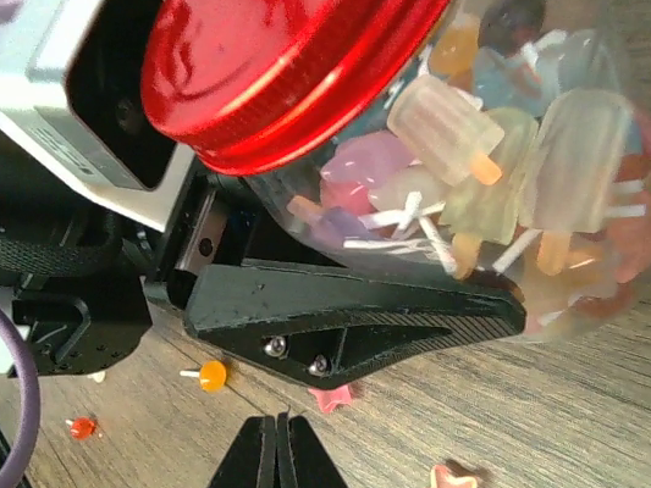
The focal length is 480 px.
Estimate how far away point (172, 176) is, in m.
0.153
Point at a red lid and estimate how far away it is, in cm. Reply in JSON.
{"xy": [260, 67], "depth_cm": 6.2}
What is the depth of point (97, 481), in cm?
32.8
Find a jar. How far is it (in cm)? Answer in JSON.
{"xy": [456, 128], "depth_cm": 9.4}
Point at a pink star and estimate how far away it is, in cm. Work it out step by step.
Location: (331, 399)
Endpoints: (318, 401), (351, 397)
Size in the image = √((351 − 318)² + (401 − 397)²) = 33 px
Physical size ≈ 1.5 cm
Depth = focal length × physical size ÷ size in the image = 480 × 1.5 ÷ 33 = 21.8 cm
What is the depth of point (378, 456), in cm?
18.8
